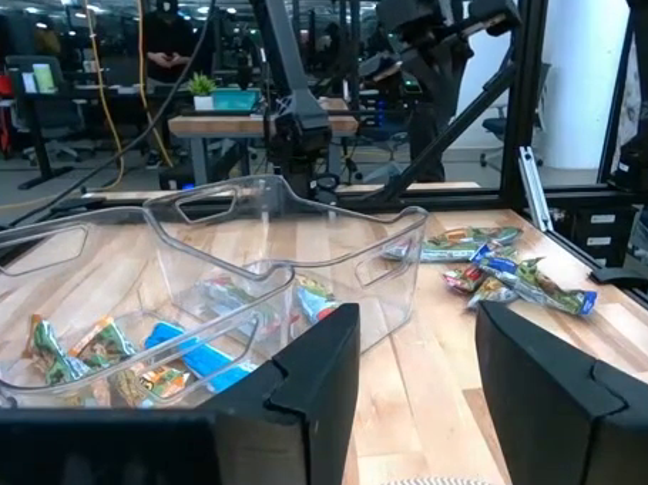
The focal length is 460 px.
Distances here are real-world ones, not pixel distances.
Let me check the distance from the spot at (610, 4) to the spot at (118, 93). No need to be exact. 370 cm
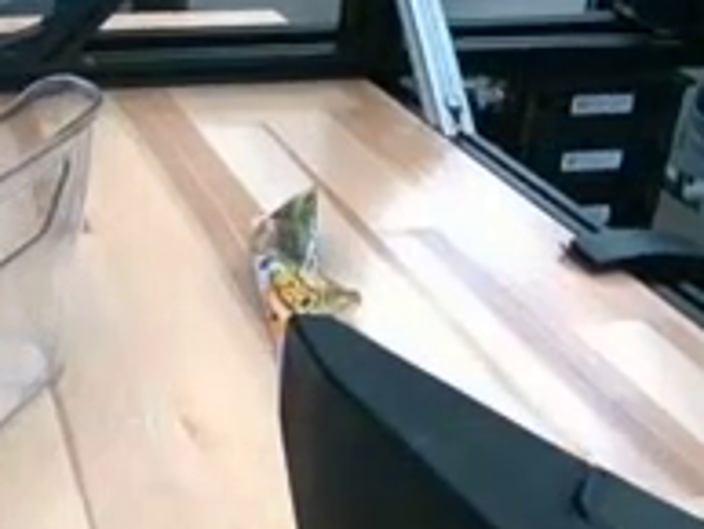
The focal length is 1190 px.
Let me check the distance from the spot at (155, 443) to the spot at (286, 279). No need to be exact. 12 cm
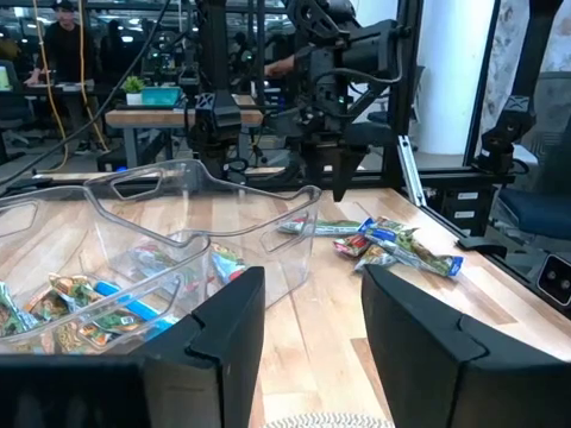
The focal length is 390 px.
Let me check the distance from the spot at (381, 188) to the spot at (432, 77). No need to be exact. 325 cm
